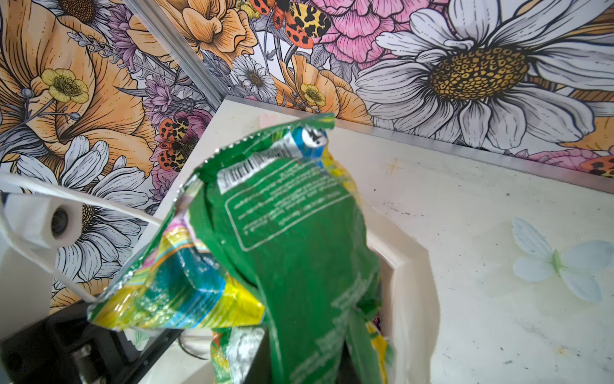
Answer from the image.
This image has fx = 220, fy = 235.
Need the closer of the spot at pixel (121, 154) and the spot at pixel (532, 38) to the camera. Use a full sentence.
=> Between the spot at pixel (121, 154) and the spot at pixel (532, 38), the one closer to the camera is the spot at pixel (532, 38).
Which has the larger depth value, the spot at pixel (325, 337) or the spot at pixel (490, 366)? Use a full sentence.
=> Depth comparison of the spot at pixel (325, 337) and the spot at pixel (490, 366): the farther is the spot at pixel (490, 366).
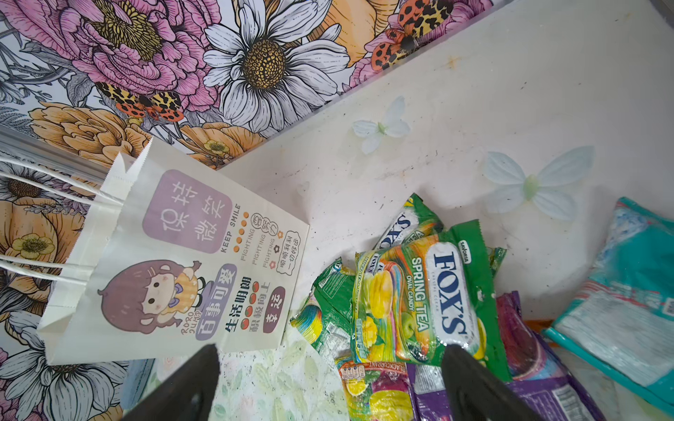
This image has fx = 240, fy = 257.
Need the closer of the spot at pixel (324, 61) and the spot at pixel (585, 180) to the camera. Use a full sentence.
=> Between the spot at pixel (324, 61) and the spot at pixel (585, 180), the one closer to the camera is the spot at pixel (585, 180).
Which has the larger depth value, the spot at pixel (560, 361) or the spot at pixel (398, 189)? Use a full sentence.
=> Depth comparison of the spot at pixel (560, 361) and the spot at pixel (398, 189): the farther is the spot at pixel (398, 189).
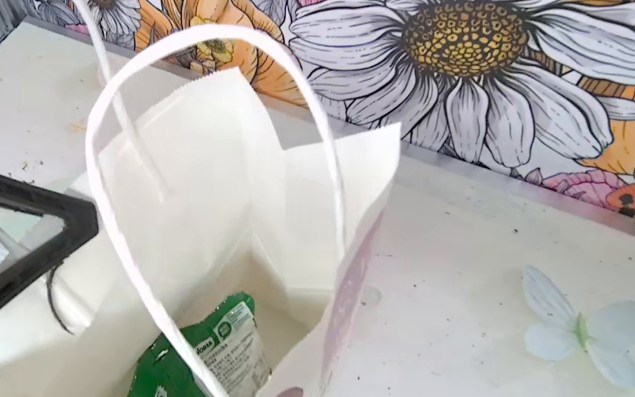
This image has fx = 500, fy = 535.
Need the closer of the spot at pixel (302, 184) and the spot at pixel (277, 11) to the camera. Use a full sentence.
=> Between the spot at pixel (302, 184) and the spot at pixel (277, 11), the one closer to the camera is the spot at pixel (302, 184).
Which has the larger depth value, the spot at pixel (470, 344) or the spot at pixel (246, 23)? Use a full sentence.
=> Depth comparison of the spot at pixel (470, 344) and the spot at pixel (246, 23): the farther is the spot at pixel (246, 23).
